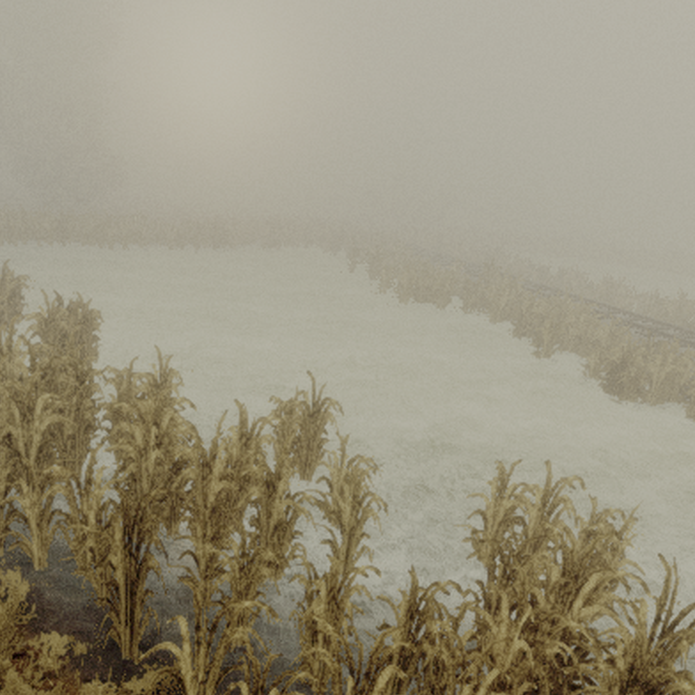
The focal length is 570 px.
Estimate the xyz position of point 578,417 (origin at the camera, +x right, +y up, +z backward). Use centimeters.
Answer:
(561, -182, -1493)

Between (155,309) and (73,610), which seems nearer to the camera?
(73,610)

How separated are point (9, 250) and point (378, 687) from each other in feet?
100

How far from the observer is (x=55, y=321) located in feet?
37.3

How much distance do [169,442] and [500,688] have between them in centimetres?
422

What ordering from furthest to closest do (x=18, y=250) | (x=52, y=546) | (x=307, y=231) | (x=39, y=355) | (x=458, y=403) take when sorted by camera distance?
(x=307, y=231) > (x=18, y=250) > (x=458, y=403) > (x=39, y=355) > (x=52, y=546)

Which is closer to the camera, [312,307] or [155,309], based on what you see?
[155,309]

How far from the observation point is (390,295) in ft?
95.9

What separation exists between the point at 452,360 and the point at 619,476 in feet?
25.0

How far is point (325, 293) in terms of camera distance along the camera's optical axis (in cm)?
2730

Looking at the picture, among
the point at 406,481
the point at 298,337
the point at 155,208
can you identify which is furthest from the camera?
the point at 155,208

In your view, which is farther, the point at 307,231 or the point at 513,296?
the point at 307,231

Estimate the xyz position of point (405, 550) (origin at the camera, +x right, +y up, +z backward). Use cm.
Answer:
(76, -280, -773)

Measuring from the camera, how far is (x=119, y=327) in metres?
17.0

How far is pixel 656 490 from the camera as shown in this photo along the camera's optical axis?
1123 cm

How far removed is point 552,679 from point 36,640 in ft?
15.5

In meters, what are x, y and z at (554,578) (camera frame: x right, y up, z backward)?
(1.77, -2.03, -5.07)

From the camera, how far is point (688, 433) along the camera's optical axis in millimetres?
14873

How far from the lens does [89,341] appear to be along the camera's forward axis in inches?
472
